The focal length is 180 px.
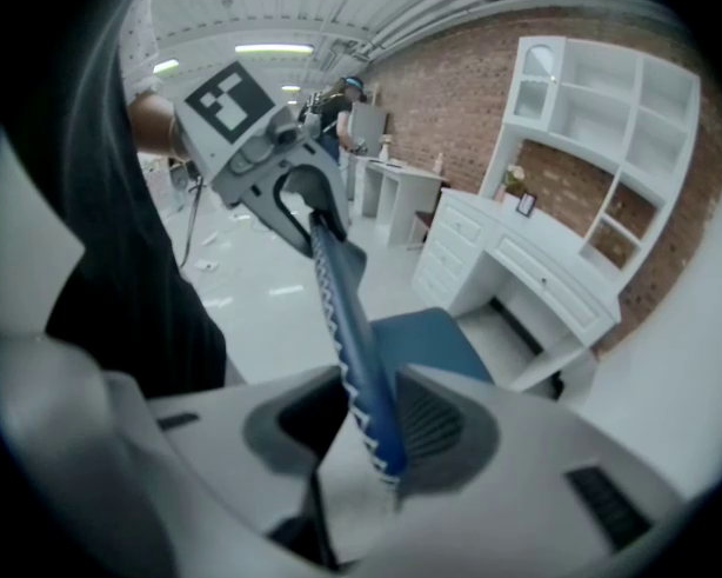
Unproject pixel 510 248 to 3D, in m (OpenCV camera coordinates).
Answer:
(0.639, -0.166, 0.591)

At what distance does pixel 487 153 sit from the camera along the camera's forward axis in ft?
3.299

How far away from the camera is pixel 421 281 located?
48.77 inches

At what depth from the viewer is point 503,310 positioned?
3.948 feet

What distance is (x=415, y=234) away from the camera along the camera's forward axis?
5.753 feet

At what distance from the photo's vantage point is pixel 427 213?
1600 mm

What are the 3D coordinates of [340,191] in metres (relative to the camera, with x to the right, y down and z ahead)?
(-0.024, -0.109, 0.181)

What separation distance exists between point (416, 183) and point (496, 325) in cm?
140.7

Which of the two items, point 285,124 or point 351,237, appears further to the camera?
point 351,237

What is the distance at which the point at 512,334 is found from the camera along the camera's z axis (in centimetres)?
109.7

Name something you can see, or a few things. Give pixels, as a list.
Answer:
- red brick wall [448, 88]
- white desk [542, 279]

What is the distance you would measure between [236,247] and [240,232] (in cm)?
32.9

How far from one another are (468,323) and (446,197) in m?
0.918

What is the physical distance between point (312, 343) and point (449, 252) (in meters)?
0.951

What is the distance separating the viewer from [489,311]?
1272 mm

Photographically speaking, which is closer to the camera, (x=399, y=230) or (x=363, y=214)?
(x=399, y=230)

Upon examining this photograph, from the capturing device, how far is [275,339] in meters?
0.958

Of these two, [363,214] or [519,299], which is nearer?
[519,299]
